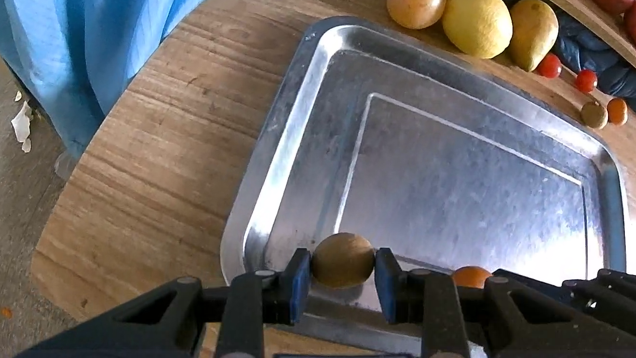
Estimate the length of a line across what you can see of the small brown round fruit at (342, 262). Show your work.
True span ≈ 2.3 cm
Edge pixels: (341, 288), (344, 232)
Span in pixels = √((344 - 341)² + (288 - 232)²) = 56 px
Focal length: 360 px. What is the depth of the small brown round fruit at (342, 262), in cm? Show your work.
Depth = focal length × true span / span in pixels = 360 × 2.3 / 56 = 14.8 cm
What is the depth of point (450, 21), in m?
0.255
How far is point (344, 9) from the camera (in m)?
0.268
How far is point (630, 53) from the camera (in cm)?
27.9
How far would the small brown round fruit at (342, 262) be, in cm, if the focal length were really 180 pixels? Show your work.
Depth = focal length × true span / span in pixels = 180 × 2.3 / 56 = 7.4 cm
